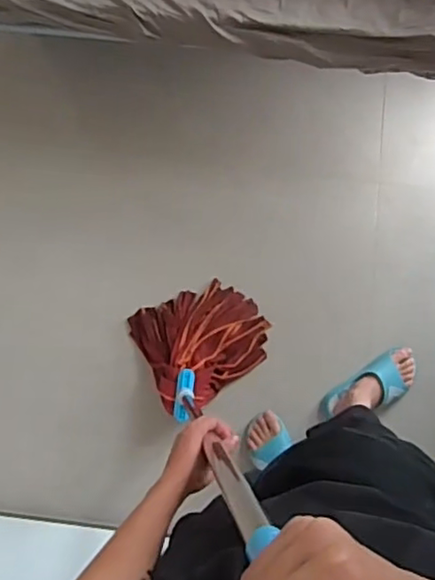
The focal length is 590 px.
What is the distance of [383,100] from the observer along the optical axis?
1.618 meters

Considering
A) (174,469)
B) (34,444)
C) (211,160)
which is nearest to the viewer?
(174,469)

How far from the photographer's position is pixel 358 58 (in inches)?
46.45

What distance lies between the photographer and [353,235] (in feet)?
5.279

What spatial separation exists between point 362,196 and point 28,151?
3.153 feet

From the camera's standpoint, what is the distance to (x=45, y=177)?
1715 mm

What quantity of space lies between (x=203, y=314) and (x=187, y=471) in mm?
793

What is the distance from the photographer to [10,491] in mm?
1557

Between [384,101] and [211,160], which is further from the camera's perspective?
[211,160]

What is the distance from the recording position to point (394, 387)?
1455mm

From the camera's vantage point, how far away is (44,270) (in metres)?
1.672

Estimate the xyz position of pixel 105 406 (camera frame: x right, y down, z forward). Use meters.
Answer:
(-0.287, 0.295, 1.627)

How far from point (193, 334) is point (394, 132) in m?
0.797

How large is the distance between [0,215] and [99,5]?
28.02 inches

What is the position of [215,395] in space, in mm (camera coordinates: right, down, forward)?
(-1, 251, 1511)

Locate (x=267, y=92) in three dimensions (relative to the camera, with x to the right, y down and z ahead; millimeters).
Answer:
(148, -594, 1711)

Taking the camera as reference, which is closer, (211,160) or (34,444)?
(34,444)

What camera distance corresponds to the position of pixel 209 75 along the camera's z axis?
1730 millimetres

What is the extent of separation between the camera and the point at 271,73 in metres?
1.694

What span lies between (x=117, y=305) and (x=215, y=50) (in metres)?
0.798

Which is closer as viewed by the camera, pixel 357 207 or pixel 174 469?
pixel 174 469

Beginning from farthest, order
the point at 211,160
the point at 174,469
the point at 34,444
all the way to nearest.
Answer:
the point at 211,160 > the point at 34,444 > the point at 174,469
